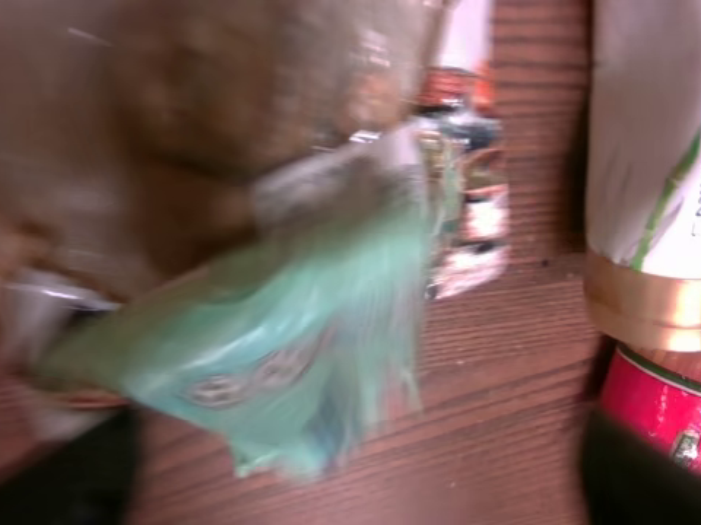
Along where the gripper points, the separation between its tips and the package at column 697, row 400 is 6.8 centimeters.
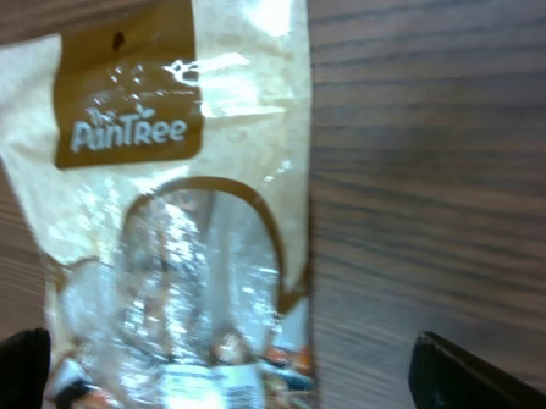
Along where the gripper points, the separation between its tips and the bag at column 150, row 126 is 10.0 centimeters.
